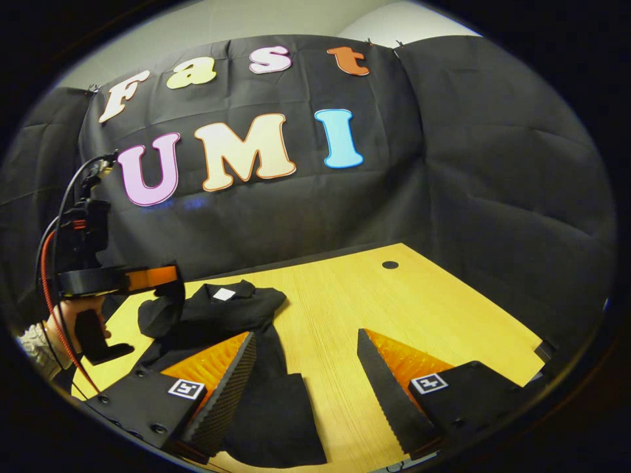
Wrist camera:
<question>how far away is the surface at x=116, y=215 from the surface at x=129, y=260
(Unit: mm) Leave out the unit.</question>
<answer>231</answer>
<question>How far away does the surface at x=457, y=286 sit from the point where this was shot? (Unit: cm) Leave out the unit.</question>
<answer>45.5</answer>
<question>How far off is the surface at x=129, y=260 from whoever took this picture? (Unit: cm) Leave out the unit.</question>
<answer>65.8</answer>
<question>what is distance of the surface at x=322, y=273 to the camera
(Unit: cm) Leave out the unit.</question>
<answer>63.0</answer>
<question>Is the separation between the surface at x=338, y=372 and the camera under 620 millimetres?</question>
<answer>yes</answer>
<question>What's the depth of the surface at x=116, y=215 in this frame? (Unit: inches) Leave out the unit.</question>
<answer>23.5</answer>
